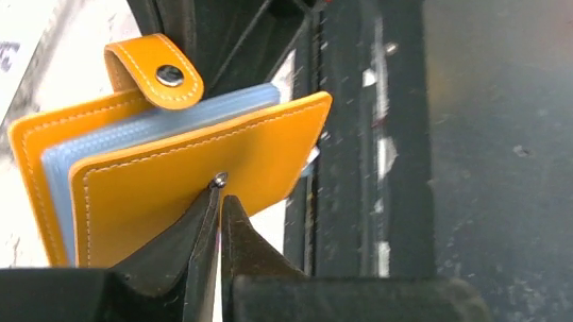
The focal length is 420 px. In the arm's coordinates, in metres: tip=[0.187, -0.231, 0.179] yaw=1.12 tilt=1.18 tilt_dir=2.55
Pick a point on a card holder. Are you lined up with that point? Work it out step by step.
Card holder: at (113, 167)
Going straight down, the gripper lands at: (154, 240)
Offset right in the picture ≈ -0.038 m
Offset up in the picture ≈ 0.005 m
Picture right, in the arm's axes = (cos(yaw), sin(yaw)) = (cos(1.12), sin(1.12)) = (0.436, 0.900)
Picture up, in the arm's axes = (-sin(yaw), cos(yaw)) = (-0.900, 0.436)
Move = offset right × picture right + offset up × picture up = -0.038 × (0.436, 0.900) + 0.005 × (-0.900, 0.436) = (-0.021, -0.032) m
Goal = tip + move = (0.187, -0.231) + (-0.021, -0.032) = (0.166, -0.263) m
Length of the move = √((-0.021)² + (-0.032)²) = 0.038 m
Lined up (within 0.02 m)? 0.038 ≥ 0.02, so no
